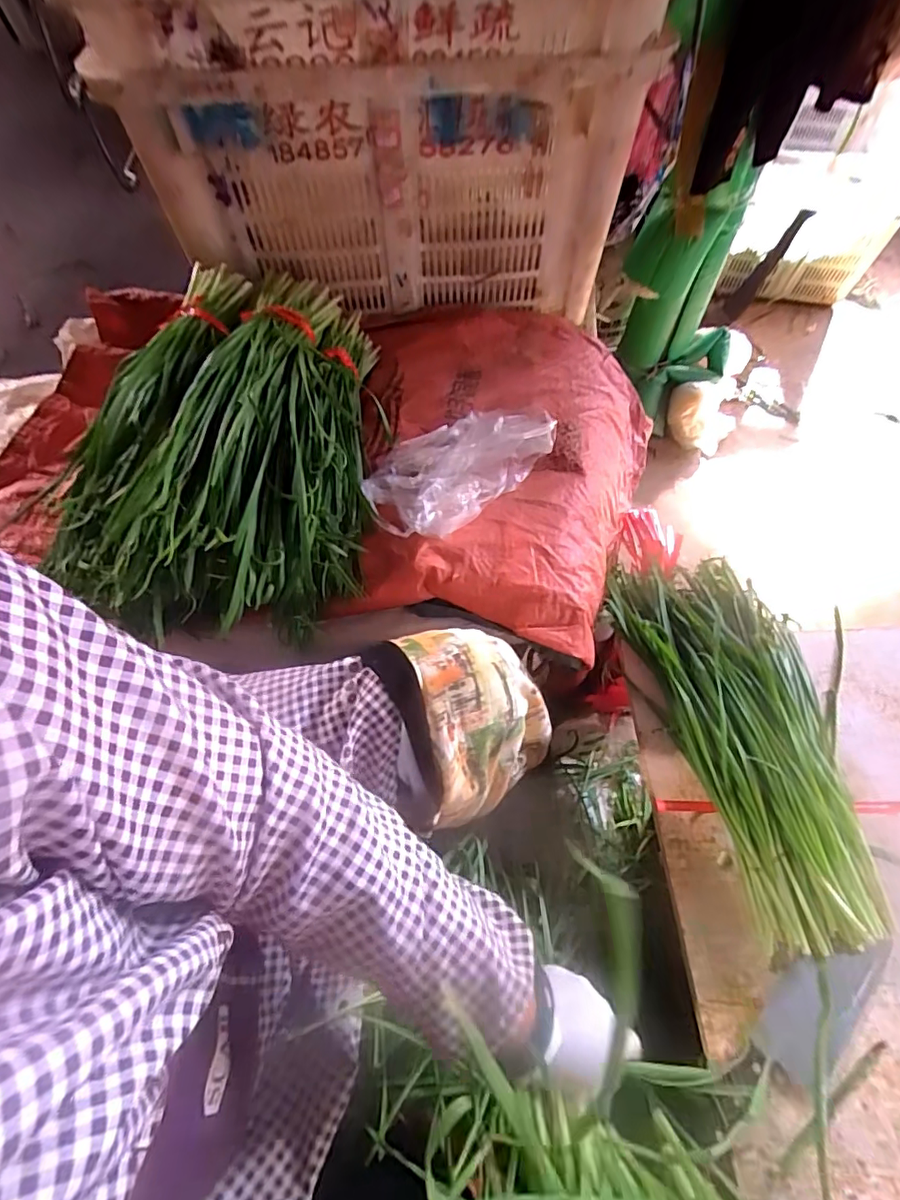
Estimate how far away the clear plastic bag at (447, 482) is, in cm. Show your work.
Opposite edges: (377, 520), (551, 418)
True span ≈ 23.4 cm
Span in pixels = √((551 - 377)² + (520 - 418)²) = 202 px
Focal length ≈ 530 px
Distance = focal length × true span / span in pixels = 530 × 23.4 / 202 = 61.4 cm
